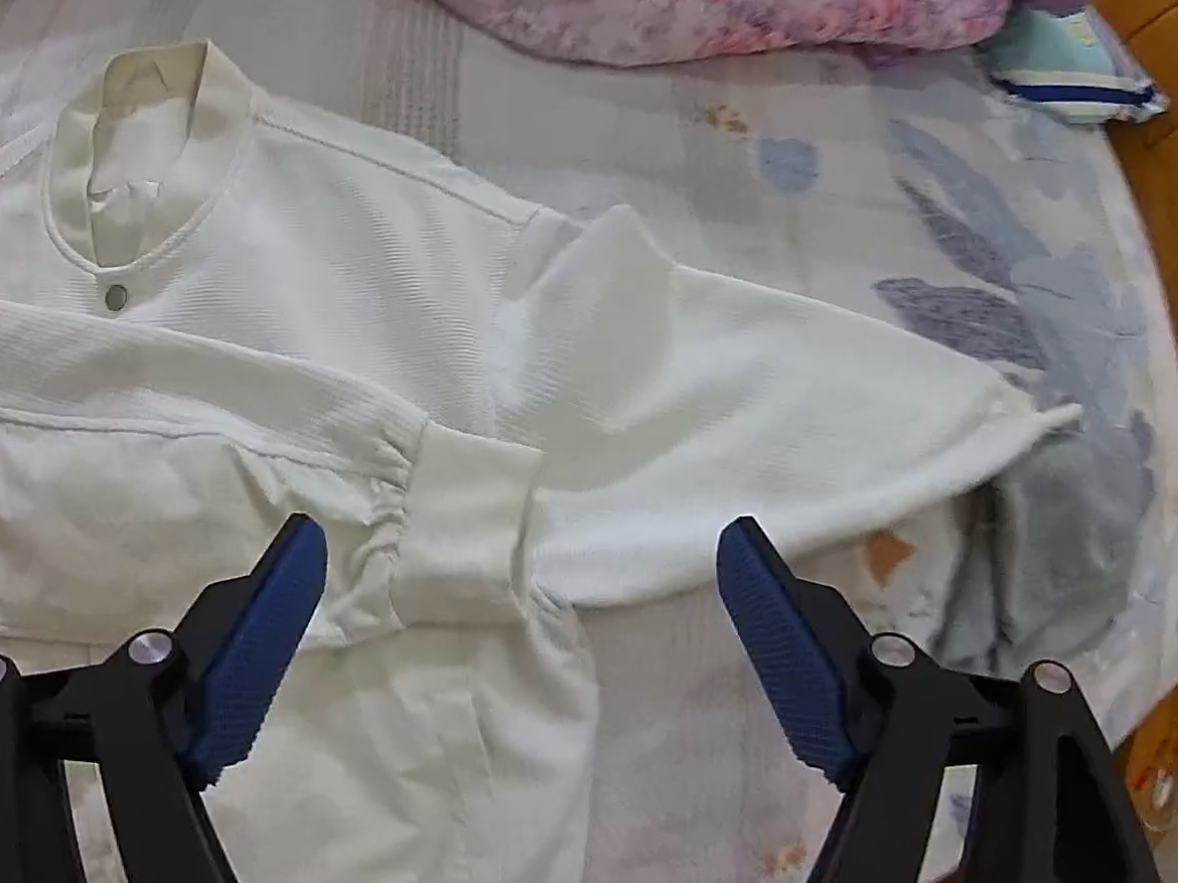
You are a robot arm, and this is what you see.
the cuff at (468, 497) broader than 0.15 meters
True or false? false
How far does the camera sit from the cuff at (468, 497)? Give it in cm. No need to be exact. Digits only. 32
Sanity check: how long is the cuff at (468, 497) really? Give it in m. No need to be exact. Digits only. 0.10
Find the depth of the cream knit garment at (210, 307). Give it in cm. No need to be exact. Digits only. 33
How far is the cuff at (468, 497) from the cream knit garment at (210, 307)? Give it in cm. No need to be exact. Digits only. 19
